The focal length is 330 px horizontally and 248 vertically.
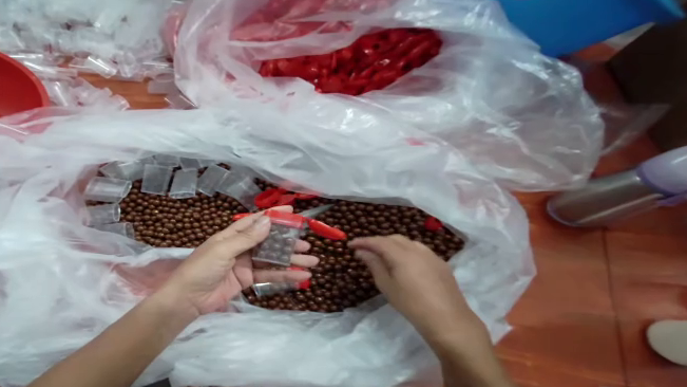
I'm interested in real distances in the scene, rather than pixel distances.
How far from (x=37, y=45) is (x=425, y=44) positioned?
2.201ft

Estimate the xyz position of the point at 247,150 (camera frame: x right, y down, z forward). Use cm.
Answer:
(-11.0, -6.6, 38.4)

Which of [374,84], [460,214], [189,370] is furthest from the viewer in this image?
[374,84]

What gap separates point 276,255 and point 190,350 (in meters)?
0.15

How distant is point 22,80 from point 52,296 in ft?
1.45

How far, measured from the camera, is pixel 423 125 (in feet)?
1.60

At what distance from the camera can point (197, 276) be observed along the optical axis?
231 millimetres

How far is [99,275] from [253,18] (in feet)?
1.74

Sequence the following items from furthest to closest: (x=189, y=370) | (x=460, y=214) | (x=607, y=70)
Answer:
(x=607, y=70) → (x=460, y=214) → (x=189, y=370)

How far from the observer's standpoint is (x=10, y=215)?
0.26 metres

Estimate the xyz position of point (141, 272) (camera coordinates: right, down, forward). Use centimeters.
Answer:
(-23.5, 12.3, 33.5)

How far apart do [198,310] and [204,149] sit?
242 mm

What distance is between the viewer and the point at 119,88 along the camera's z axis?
53.1cm

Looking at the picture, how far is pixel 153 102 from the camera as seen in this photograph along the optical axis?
1.747 ft

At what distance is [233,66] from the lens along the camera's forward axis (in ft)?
1.43

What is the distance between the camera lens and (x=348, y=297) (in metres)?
0.40

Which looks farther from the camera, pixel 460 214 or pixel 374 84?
pixel 374 84

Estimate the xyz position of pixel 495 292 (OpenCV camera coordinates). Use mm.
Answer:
(144, 136, 396)

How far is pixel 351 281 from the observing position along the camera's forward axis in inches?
16.19

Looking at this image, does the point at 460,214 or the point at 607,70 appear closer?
the point at 460,214

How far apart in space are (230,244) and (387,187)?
18.5 cm

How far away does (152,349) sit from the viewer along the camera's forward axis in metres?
0.22
